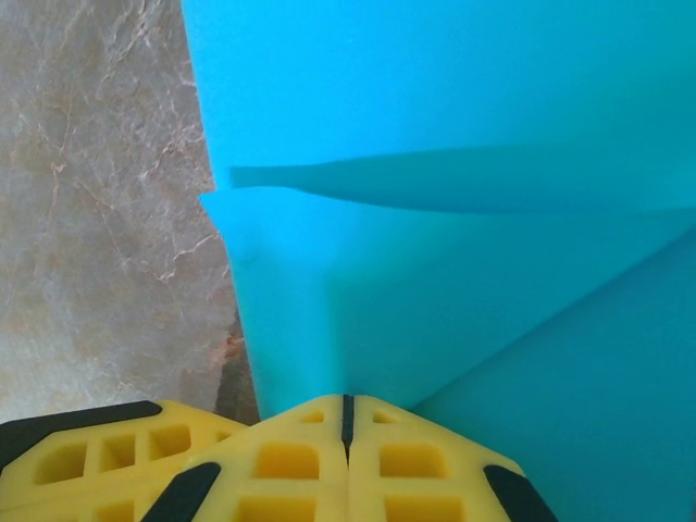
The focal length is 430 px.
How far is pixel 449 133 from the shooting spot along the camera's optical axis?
0.215 feet

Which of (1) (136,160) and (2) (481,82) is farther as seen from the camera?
(1) (136,160)

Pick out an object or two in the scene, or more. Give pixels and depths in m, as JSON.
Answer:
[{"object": "paper", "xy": [435, 98], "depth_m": 0.065}]

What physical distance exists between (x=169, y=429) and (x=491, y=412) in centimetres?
8.6

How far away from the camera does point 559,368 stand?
0.215 ft

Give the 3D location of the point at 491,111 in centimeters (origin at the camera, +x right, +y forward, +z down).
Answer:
(2.0, 6.1, -2.1)

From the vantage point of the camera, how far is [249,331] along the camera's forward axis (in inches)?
4.36

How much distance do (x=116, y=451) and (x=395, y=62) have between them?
115 millimetres

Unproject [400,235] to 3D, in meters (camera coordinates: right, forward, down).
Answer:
(0.008, 0.074, -0.004)

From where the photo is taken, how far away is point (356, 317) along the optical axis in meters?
0.09

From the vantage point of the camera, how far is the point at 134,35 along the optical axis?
0.363 ft

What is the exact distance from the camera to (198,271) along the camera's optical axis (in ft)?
0.40

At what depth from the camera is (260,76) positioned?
0.08m

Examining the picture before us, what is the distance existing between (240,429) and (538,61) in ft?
0.35

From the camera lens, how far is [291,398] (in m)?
0.11

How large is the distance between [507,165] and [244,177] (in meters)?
0.06

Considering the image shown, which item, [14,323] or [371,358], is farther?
[14,323]
